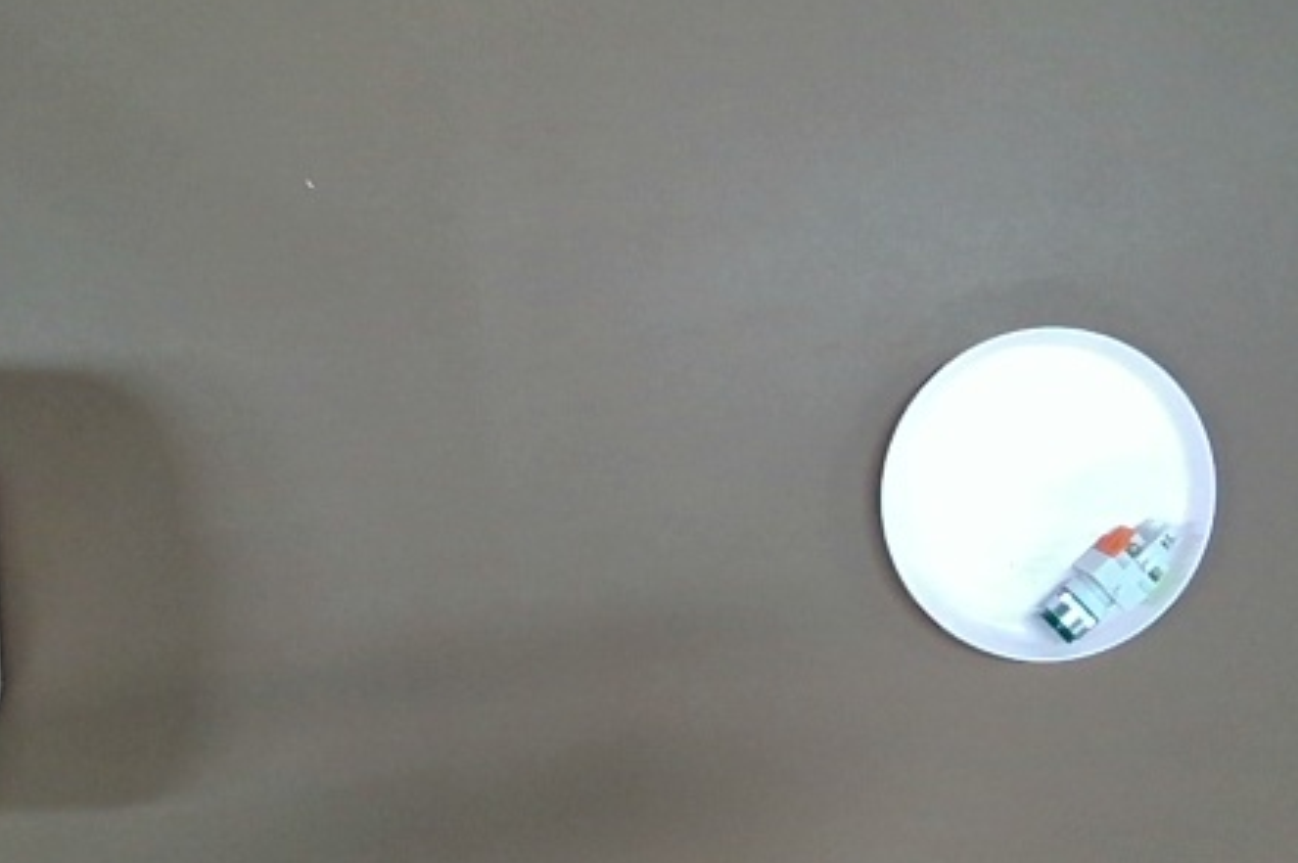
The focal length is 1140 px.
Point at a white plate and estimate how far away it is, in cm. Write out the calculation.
Location: (1049, 438)
Edge pixels: (882, 494), (1214, 494)
Size in pixels = 1214 - 882 = 332 px
Physical size: about 18.3 cm
Distance = focal length * physical size / size in pixels = 1140 * 18.3 / 332 = 62.8 cm
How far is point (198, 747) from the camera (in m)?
0.656
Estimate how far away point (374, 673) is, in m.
0.651
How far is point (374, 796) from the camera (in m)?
0.658
